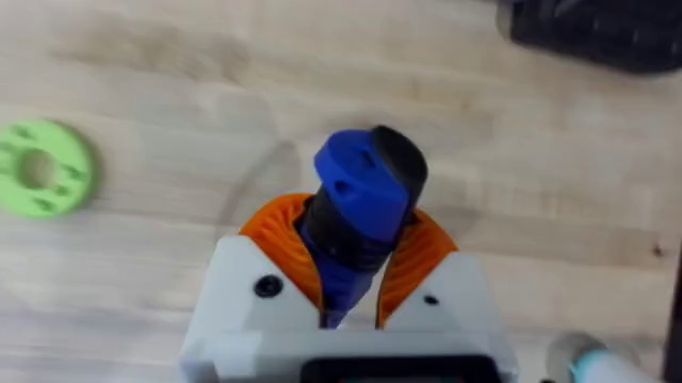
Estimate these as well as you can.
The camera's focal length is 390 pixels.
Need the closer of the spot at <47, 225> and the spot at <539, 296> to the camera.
The spot at <47, 225>.
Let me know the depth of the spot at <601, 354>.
16.3 inches.
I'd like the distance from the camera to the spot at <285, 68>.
14.8 inches.
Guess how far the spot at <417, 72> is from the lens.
15.4 inches.
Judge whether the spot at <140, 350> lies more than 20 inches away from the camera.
No.
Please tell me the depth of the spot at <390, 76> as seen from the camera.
15.3 inches.
